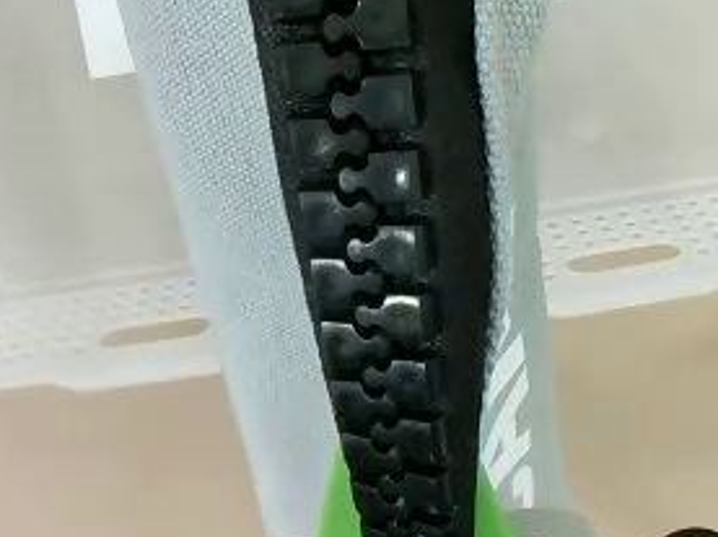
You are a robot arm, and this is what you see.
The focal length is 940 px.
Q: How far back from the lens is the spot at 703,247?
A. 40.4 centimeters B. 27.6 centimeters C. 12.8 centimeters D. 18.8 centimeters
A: A
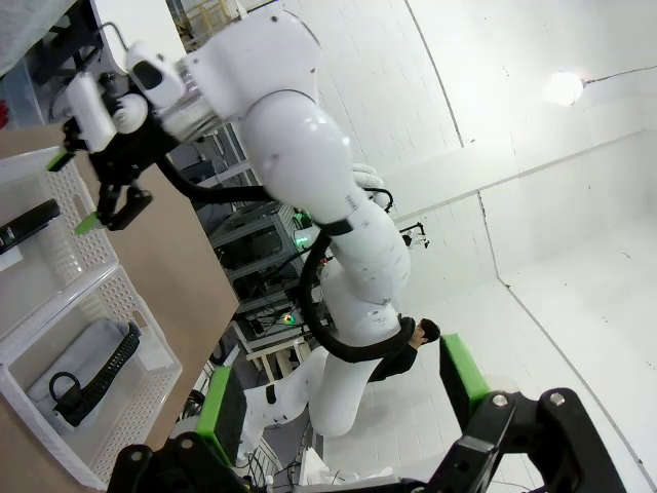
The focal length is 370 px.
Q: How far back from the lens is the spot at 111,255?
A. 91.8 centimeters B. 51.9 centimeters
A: B
